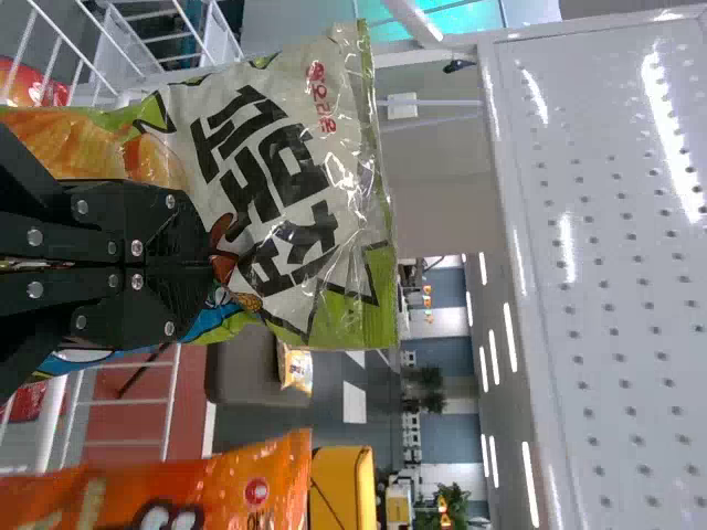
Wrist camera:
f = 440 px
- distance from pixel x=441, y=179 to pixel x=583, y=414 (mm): 1428
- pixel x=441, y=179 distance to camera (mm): 1622
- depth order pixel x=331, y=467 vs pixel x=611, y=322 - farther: pixel x=331, y=467
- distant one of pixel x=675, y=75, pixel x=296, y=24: pixel x=296, y=24
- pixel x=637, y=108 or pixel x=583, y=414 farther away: pixel x=637, y=108
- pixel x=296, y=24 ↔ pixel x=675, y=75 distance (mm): 2094
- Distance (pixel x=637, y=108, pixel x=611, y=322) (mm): 173
